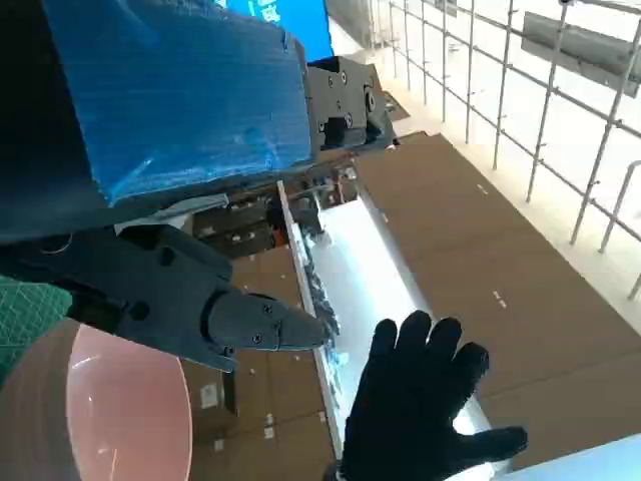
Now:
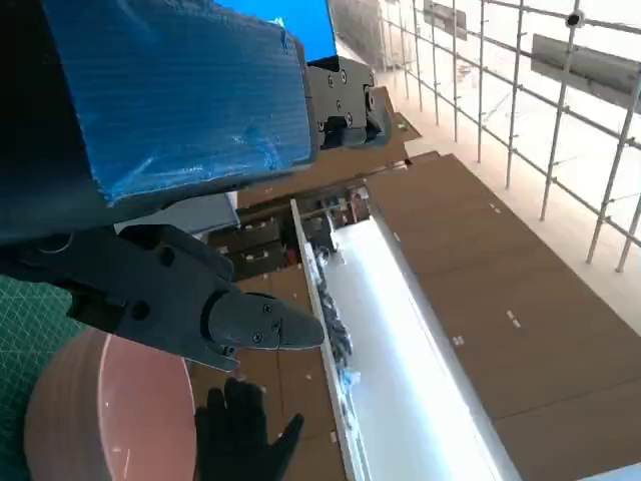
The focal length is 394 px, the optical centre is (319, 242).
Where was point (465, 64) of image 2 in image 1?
[454, 42]
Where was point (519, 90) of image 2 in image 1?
[509, 70]
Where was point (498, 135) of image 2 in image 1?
[486, 116]
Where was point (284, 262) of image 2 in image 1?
[271, 242]
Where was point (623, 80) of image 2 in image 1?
[613, 61]
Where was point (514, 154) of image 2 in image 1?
[502, 135]
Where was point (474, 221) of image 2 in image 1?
[461, 203]
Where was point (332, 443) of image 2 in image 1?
[320, 422]
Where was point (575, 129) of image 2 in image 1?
[564, 110]
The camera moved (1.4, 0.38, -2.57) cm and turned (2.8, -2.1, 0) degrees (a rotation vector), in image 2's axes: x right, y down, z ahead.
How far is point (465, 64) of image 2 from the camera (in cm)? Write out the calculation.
Same point in image 1: (454, 42)
Lens distortion: small
With the camera's turn undone = (454, 42) rotated by (-2.8, 2.1, 0) degrees = (467, 63)
Parallax in x = 467 - 465 = 2 px, too small to triangulate
Depth by eye ≈ 374.0 cm
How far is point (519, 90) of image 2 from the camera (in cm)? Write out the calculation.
Same point in image 1: (509, 70)
Lens distortion: small
With the camera's turn undone = (509, 70) rotated by (-2.8, 2.1, 0) degrees = (523, 90)
Parallax in x = 523 - 519 = 4 px, too small to triangulate
Depth by eye ≈ 312.3 cm
